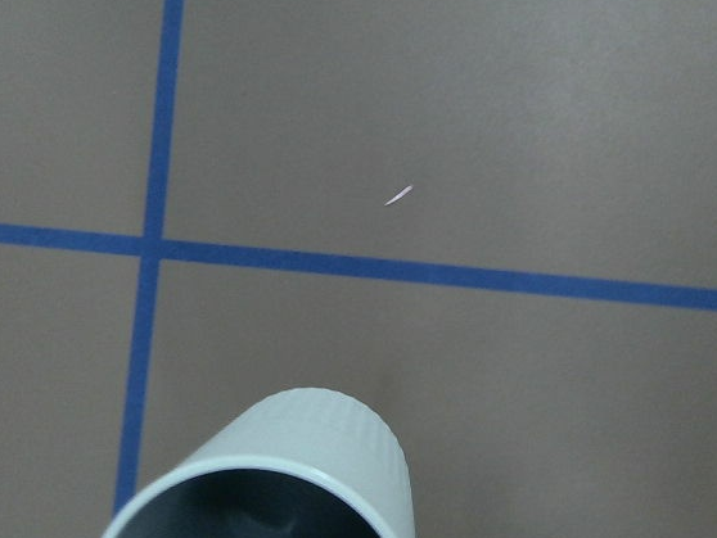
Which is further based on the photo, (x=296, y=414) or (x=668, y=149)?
(x=668, y=149)

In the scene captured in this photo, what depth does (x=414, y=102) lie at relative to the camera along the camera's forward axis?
28.7cm

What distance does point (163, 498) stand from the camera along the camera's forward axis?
16.6 centimetres

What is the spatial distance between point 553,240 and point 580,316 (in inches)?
1.47

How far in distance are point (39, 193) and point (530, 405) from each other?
0.261m

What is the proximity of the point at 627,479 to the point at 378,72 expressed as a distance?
22.3cm

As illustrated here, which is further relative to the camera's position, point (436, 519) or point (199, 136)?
point (199, 136)

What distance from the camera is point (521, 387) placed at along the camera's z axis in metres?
0.275

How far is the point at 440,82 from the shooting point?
287 millimetres

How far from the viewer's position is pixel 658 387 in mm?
270

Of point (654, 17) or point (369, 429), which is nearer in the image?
point (369, 429)

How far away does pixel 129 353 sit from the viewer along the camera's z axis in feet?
0.954

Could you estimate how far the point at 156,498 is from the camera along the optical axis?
159mm

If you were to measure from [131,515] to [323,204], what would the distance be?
0.571 feet

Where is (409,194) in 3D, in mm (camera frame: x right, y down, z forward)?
(24, -36, 285)

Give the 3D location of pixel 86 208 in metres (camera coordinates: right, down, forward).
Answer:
(-0.135, -0.030, 0.297)

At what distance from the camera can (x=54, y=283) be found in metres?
0.296

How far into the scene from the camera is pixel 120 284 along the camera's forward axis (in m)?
0.293

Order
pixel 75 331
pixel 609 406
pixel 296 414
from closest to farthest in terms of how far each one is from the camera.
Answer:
pixel 296 414 < pixel 609 406 < pixel 75 331

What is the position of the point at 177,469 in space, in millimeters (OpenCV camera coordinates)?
(-43, 48, 141)

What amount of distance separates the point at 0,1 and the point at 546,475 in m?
0.359

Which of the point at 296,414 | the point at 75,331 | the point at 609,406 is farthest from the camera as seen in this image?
the point at 75,331

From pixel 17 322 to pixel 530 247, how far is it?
25.4cm
